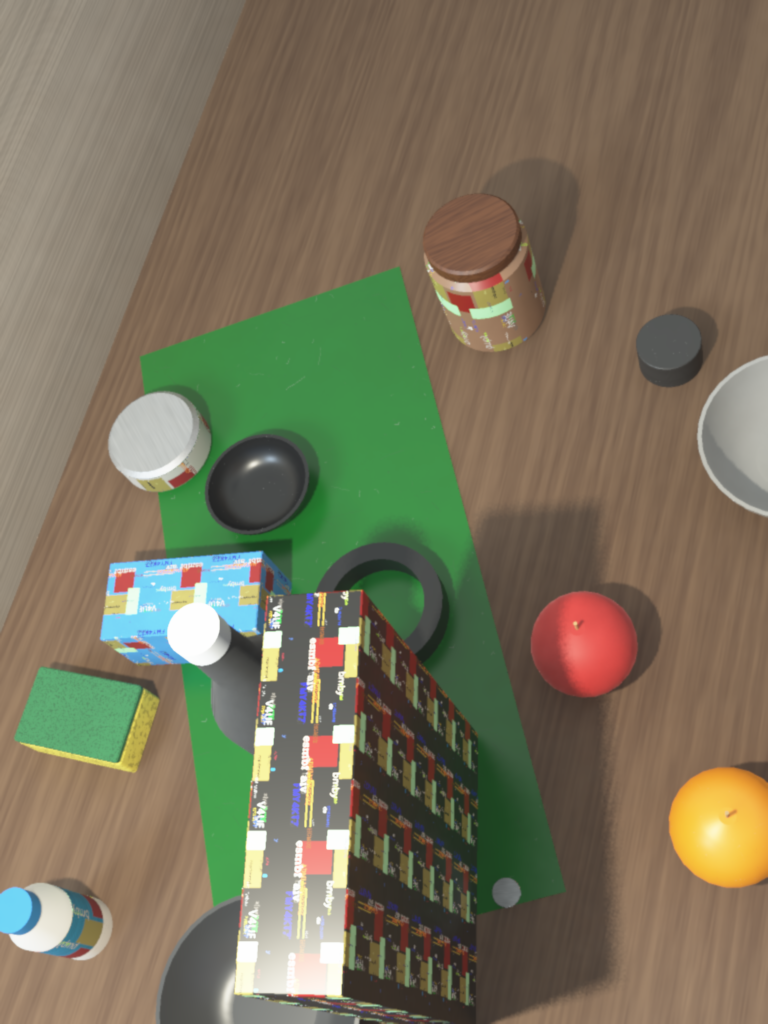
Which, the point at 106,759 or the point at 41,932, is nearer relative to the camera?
the point at 41,932

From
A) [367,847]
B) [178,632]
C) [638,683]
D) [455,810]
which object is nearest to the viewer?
[367,847]

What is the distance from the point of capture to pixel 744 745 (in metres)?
0.87

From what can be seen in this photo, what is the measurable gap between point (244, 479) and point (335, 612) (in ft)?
1.40

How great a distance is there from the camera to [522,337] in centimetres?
103.9

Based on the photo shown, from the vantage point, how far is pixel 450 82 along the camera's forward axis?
1193mm

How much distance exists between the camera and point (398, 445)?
3.414ft

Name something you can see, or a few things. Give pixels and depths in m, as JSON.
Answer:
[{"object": "box", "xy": [358, 824], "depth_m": 0.618}, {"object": "sponge", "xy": [87, 718], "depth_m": 0.973}]

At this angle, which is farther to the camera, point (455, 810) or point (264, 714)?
point (455, 810)

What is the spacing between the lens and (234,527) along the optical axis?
103.0 centimetres

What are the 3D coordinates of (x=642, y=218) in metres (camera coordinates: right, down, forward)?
(0.222, -0.252, 1.070)

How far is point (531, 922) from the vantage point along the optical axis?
33.70 inches

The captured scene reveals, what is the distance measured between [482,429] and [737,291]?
23.5 cm

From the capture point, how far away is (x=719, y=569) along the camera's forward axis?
36.35 inches

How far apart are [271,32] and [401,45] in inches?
5.89

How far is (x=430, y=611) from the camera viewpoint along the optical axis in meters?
0.94

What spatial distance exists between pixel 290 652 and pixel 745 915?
385mm

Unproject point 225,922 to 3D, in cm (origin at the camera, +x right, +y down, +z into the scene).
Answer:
(-11.2, 29.1, 88.5)
